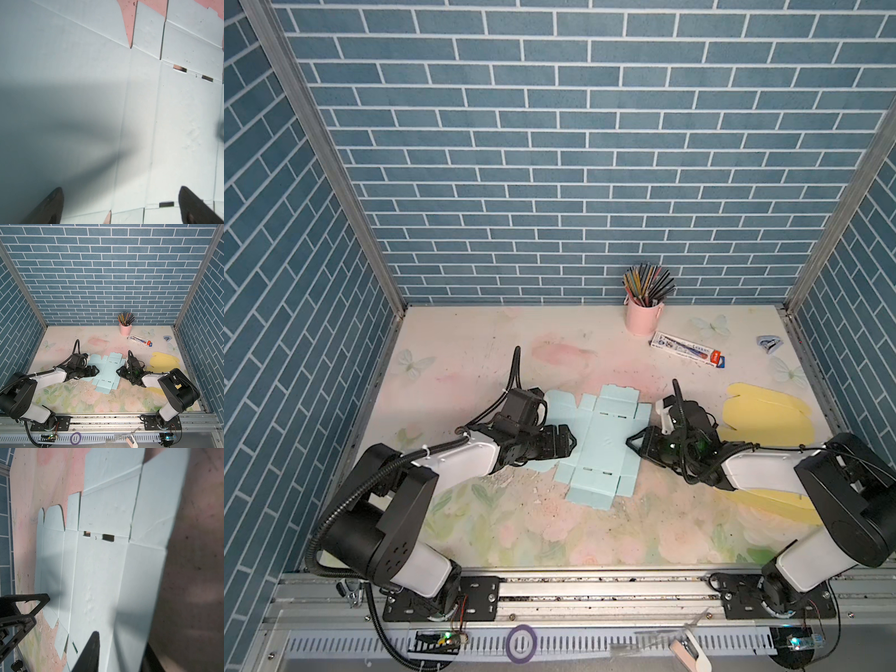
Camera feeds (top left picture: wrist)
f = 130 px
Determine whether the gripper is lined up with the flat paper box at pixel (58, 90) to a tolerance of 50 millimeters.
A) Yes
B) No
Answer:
B
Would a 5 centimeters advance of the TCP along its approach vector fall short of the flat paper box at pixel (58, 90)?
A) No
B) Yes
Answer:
A
